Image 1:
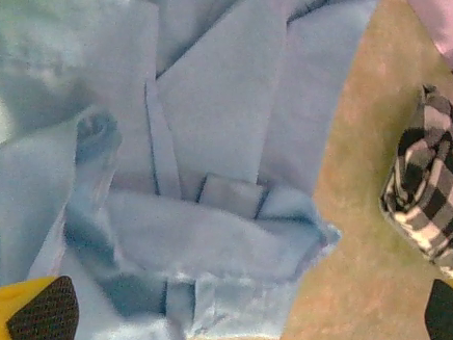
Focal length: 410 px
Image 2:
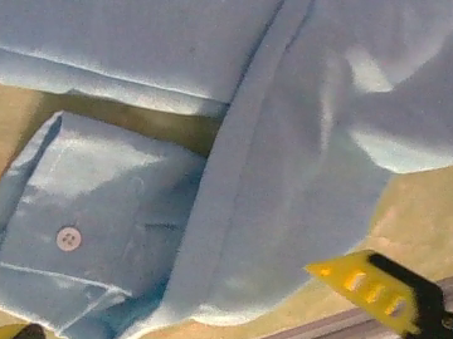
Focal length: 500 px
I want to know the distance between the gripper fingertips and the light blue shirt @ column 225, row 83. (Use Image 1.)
252 mm
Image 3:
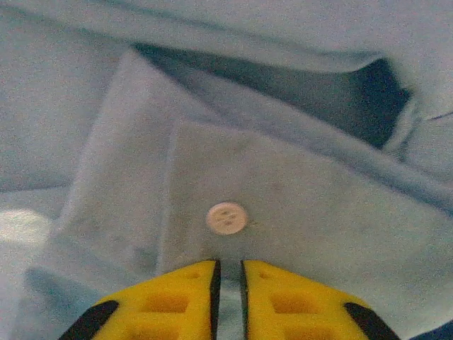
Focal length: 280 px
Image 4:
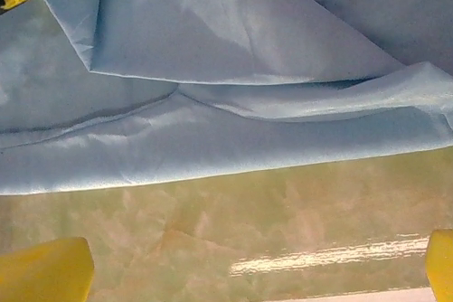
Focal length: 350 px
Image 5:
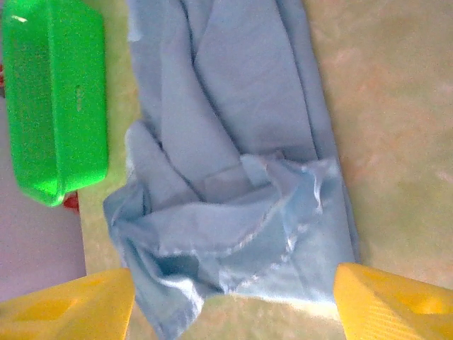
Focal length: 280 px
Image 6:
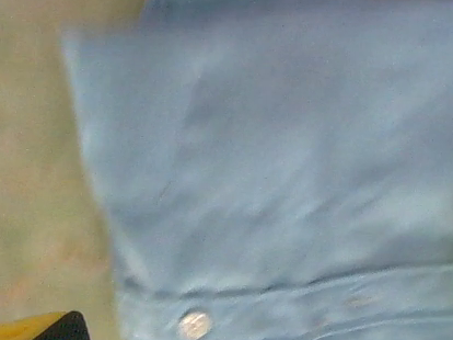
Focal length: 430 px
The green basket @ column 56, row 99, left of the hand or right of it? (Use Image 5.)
left
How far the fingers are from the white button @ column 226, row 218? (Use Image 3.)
27 mm
